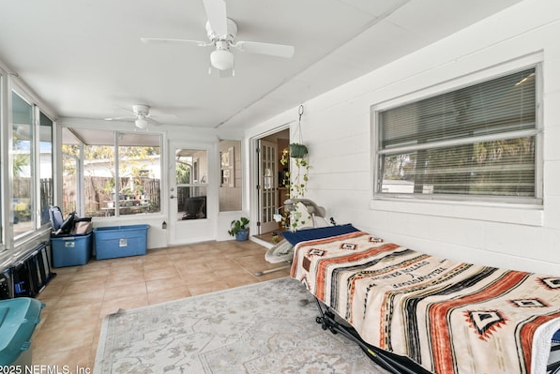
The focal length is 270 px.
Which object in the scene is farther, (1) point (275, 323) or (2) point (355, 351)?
(1) point (275, 323)

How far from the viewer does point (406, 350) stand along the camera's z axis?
1.41 metres

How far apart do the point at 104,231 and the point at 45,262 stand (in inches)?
41.4

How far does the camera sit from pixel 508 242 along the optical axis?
173 cm

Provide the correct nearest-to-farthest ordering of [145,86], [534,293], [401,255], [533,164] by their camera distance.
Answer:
[534,293], [533,164], [401,255], [145,86]

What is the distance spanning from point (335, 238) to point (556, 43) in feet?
6.56

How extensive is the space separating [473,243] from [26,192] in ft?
15.4

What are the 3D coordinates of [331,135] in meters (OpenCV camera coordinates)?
(0.64, -0.63, 3.29)

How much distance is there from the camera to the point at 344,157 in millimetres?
3086

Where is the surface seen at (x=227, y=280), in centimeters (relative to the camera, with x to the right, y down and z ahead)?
(-65, 117, 336)

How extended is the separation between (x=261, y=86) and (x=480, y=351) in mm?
3061

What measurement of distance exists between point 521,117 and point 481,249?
933mm

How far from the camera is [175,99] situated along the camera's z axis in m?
3.73

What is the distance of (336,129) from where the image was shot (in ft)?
10.5

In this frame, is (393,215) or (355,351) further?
(393,215)

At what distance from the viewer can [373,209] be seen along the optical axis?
271 centimetres

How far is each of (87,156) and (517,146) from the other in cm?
596

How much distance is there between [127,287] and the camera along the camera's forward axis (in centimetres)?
323

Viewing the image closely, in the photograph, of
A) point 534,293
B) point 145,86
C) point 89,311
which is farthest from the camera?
point 145,86

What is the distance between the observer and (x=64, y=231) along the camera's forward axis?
13.5 ft

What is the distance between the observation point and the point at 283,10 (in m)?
1.80

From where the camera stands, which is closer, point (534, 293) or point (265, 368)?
point (534, 293)

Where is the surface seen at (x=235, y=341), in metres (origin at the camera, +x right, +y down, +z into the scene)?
(-0.34, 1.19, 2.07)
